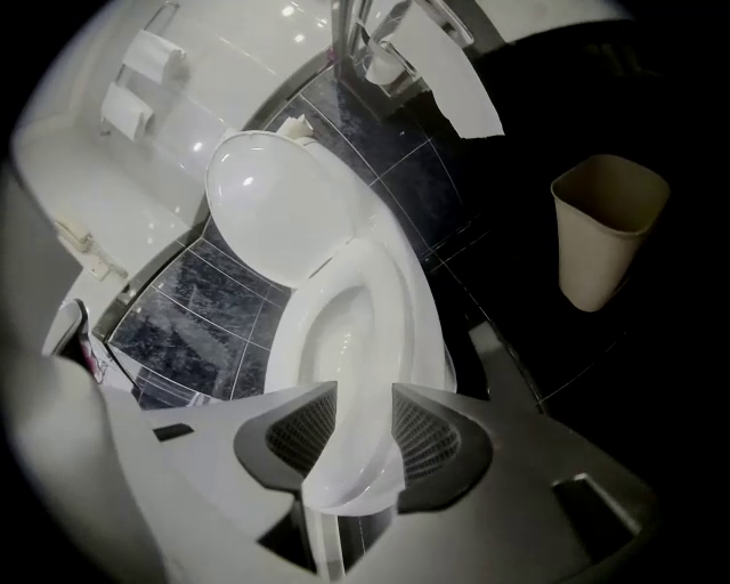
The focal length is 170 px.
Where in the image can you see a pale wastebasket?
(605, 227)

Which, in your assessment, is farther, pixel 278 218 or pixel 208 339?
pixel 208 339

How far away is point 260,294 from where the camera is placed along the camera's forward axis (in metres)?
0.73

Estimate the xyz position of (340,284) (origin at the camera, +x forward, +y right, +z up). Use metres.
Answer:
(0.375, -0.058, 0.029)

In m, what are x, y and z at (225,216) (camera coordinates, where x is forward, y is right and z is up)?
(0.377, -0.398, 0.229)

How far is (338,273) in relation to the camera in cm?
37.7

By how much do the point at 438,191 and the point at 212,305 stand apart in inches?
38.30

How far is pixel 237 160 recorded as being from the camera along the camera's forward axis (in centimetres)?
30.5

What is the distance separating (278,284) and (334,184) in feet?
2.12

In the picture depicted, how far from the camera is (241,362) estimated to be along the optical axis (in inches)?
19.77

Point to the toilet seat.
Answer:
[392, 285]

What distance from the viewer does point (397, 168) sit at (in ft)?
1.75

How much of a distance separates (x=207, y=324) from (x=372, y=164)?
31.43 inches

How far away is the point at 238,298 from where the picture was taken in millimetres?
622

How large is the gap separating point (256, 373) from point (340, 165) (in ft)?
2.35

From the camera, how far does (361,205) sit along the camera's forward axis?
1.344ft

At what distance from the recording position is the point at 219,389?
1.294 feet

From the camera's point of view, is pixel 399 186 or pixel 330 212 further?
pixel 399 186

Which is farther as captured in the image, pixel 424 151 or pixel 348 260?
pixel 424 151
